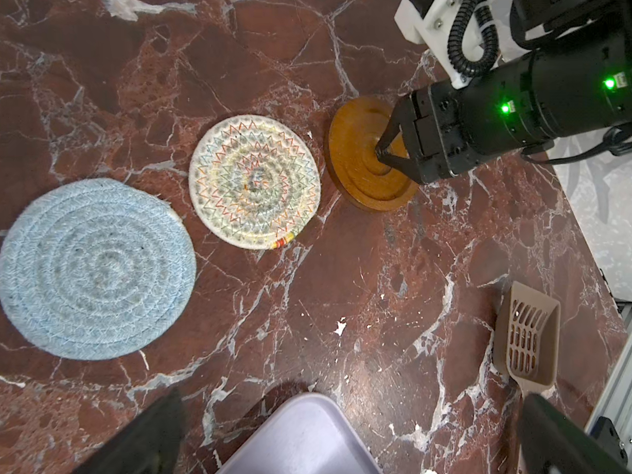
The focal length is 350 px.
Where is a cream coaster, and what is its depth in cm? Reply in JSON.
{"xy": [255, 182], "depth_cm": 28.3}
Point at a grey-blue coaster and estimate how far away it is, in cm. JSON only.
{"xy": [96, 268], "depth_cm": 22.2}
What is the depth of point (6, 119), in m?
0.217
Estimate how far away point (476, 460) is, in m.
0.355
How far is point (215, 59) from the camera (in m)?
0.289
